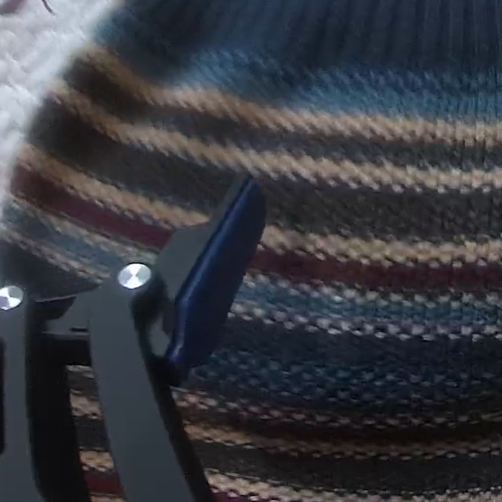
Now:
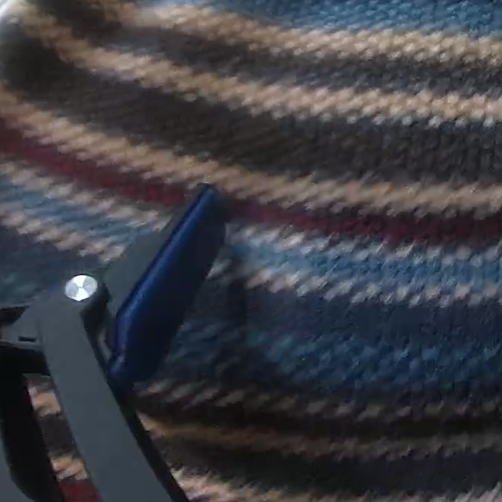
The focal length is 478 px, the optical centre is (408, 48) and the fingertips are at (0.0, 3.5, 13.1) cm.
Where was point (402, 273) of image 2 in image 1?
[370, 313]
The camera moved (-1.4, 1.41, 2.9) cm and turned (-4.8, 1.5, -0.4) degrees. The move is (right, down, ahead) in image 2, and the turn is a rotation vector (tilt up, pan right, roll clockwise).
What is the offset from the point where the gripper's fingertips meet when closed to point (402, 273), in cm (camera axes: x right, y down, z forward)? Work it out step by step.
Match in image 1: (370, 313)
Lens distortion: too large to triangulate
Depth by eye ~ 10.6 cm
Right of the camera ~ -0.1 cm
Down from the camera ~ 5.4 cm
From the fingertips = (right, down, depth) - fingertips = (-0.1, 5.4, 10.6) - (0.0, 3.5, 13.1) = (-0.1, 1.9, -2.5) cm
Between the fingers? maybe
